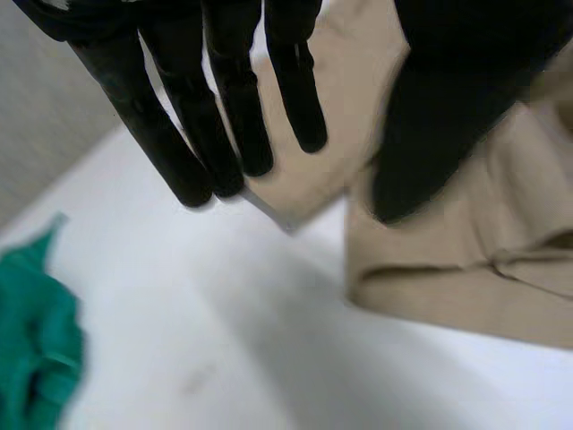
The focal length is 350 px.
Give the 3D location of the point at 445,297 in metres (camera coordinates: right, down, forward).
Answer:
(0.105, 0.053, 0.232)

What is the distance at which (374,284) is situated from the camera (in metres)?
0.257

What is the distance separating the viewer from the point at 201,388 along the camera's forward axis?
0.916ft

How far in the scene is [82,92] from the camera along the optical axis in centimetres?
62.3

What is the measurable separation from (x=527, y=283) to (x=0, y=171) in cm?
74.4

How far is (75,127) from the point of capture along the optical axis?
0.635 m

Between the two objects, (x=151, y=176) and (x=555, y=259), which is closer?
(x=555, y=259)

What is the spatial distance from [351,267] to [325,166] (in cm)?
11.7

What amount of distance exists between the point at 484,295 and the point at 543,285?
1.25 inches

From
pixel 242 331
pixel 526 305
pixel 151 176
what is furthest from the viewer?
pixel 151 176

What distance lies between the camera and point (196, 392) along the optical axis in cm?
27.9

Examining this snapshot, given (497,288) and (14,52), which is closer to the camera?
(497,288)

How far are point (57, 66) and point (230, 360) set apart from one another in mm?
591

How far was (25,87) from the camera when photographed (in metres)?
0.572

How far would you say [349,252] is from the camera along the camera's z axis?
0.276m

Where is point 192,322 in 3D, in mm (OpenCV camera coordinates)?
(-86, 95, 320)

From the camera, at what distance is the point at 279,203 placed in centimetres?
34.6

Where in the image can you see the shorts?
(447,241)
